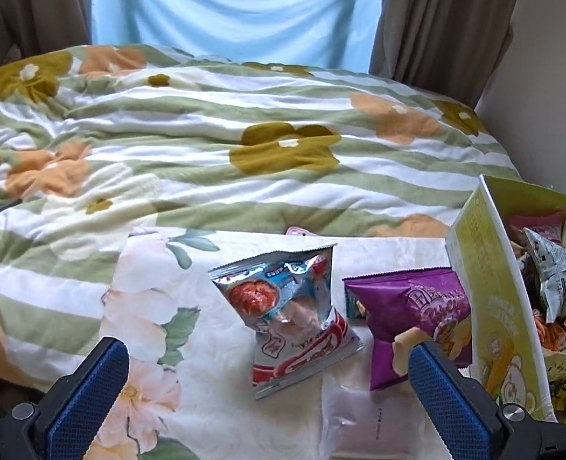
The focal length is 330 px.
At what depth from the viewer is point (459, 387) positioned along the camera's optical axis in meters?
0.08

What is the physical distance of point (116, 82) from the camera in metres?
0.88

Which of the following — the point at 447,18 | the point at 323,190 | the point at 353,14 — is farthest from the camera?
the point at 353,14

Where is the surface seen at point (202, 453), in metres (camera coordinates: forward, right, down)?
(0.241, -0.071, 0.199)

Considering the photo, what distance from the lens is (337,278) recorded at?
38.5 cm

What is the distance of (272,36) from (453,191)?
0.96 metres

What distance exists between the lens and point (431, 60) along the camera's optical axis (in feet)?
3.85

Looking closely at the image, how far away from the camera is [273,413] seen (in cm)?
27.5

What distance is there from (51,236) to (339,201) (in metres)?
0.62

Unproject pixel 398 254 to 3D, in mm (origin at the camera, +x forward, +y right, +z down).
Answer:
(422, 153, 31)

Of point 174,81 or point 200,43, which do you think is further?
point 200,43

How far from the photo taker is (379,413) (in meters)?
0.25

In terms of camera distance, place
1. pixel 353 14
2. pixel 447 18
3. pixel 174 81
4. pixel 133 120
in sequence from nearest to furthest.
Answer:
1. pixel 133 120
2. pixel 174 81
3. pixel 447 18
4. pixel 353 14

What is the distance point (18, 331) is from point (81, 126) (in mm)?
606

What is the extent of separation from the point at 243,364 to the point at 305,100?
2.708 feet

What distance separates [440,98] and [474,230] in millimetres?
1081

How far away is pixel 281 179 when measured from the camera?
0.73 m

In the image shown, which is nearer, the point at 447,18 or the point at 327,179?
the point at 327,179

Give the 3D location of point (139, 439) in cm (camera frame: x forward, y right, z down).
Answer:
(23.7, -13.0, 18.9)

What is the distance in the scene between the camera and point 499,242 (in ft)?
0.97

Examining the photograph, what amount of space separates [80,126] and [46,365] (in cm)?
66.9

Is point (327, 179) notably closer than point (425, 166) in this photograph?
Yes

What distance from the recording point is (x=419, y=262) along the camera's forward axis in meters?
0.42
